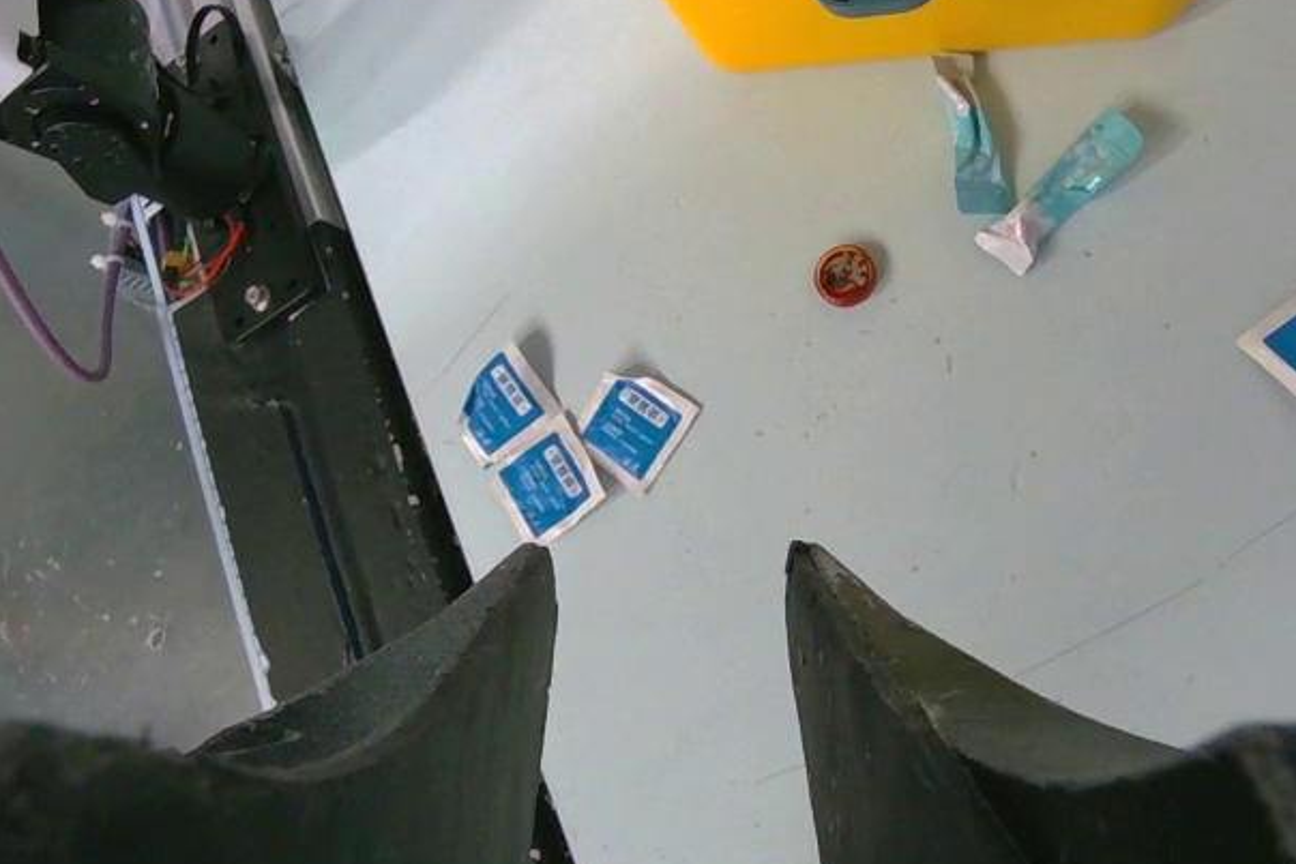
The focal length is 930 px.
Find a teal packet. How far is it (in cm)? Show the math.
Position in the image: (1097, 159)
Edges: (999, 255), (1132, 122)
Size in pixels = √((1132 − 999)² + (255 − 122)²) = 188 px
True size ≈ 6.9 cm
Depth = focal length × true size / size in pixels = 930 × 6.9 / 188 = 34.1 cm
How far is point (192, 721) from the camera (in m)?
0.500
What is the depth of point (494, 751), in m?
0.096
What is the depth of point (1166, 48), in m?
0.362
